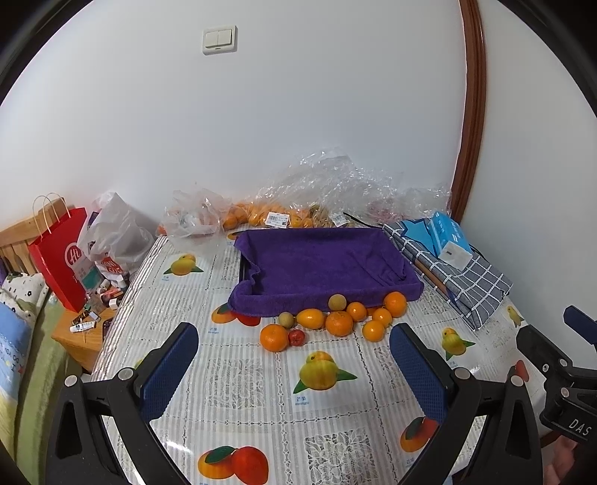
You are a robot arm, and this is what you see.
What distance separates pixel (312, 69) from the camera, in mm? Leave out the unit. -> 455
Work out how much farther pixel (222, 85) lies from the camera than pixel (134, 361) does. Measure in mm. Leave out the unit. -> 194
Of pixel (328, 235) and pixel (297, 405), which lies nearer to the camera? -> pixel (297, 405)
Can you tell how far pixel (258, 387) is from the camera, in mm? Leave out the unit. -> 261
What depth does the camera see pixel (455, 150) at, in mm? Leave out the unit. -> 598
